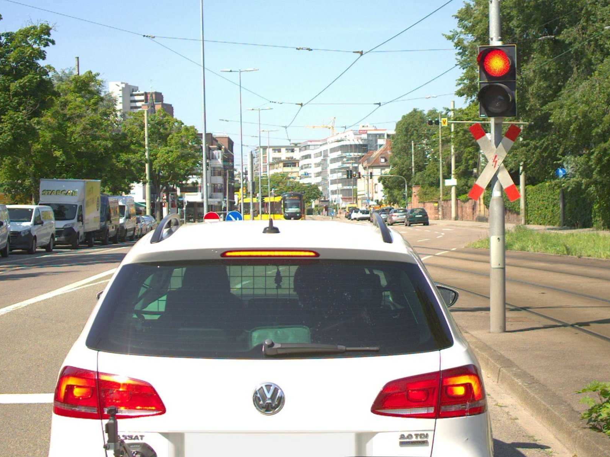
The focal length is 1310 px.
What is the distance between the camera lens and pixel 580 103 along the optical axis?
5238 centimetres

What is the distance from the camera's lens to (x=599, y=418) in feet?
25.8

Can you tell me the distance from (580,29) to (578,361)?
4507 cm

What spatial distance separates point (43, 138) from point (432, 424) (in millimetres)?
52678

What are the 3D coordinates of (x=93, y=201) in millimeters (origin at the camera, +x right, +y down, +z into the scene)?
(-9606, -1232, 59402)

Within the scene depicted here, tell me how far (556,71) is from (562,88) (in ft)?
9.60

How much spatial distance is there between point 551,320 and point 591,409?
791 cm

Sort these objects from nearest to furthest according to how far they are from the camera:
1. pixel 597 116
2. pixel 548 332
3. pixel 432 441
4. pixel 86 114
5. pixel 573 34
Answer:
pixel 432 441 → pixel 548 332 → pixel 597 116 → pixel 573 34 → pixel 86 114

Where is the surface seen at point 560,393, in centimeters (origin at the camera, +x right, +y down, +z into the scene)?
(188, 121, 961)

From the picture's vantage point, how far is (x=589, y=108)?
5202 centimetres

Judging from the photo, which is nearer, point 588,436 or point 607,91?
point 588,436

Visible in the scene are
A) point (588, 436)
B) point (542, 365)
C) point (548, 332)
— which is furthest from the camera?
point (548, 332)

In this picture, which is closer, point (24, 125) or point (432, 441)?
point (432, 441)

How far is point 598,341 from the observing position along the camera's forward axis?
13.0 meters

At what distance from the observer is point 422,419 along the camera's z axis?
4.46 meters

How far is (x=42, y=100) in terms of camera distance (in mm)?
54887

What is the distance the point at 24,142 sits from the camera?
55.3m

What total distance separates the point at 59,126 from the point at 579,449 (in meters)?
57.3

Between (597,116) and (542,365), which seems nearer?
(542,365)

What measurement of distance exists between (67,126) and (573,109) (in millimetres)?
24093

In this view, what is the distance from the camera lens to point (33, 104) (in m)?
55.4

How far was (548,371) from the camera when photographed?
10669 mm

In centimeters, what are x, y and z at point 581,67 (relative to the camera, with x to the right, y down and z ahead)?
(1212, -703, 5716)
